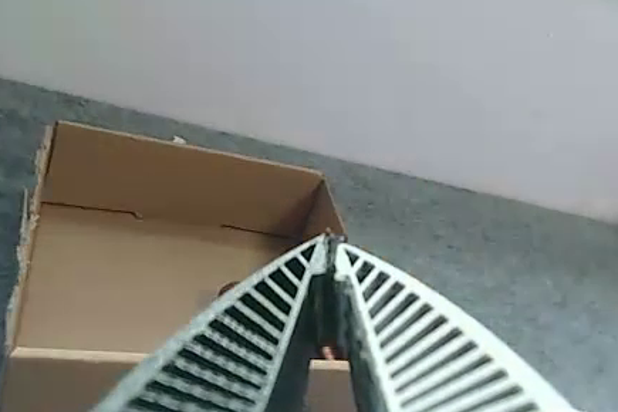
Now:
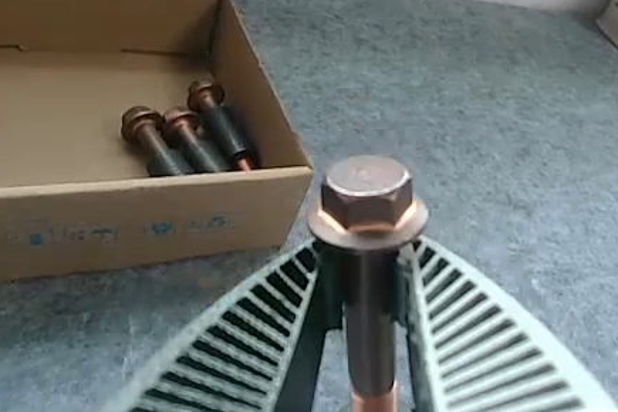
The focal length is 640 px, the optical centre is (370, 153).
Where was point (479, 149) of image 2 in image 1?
[553, 361]
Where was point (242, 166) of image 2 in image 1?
[325, 354]
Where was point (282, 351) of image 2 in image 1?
on the gripper
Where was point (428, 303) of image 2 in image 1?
on the gripper
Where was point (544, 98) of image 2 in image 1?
[617, 313]
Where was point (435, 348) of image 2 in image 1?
on the gripper
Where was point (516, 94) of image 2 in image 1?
[588, 306]
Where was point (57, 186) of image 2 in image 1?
hidden
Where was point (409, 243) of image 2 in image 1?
moved
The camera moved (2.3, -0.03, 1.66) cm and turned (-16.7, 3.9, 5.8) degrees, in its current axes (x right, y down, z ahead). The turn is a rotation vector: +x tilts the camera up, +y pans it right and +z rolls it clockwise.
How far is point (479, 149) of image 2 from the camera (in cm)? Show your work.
Same point in image 1: (553, 361)
Lens distortion: small
With the camera's turn undone = (553, 361) rotated by (16.7, -3.9, -5.8) degrees = (509, 150)
Parallax in x = 509 - 479 = 30 px
Pixels from centre = 509 - 370 = 139 px
Depth = (focal length · move right - pixels from centre · move ahead) / parallax = (640 · 2.3 - 139 · 1.66) / 30 = (1472 - 230.74) / 30 = 1241.26 / 30 = 41.4 cm
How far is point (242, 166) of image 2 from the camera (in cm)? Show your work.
Same point in image 1: (325, 354)
Lens distortion: small
With the camera's turn undone = (325, 354) rotated by (16.7, -3.9, -5.8) degrees = (294, 168)
Parallax in x = 294 - 242 = 52 px
Pixels from centre = 294 - 370 = -76 px
Depth = (focal length · move right - pixels from centre · move ahead) / parallax = (640 · 2.3 - (-76) · 1.66) / 52 = (1472 - (-126.16)) / 52 = 1598.16 / 52 = 30.7 cm
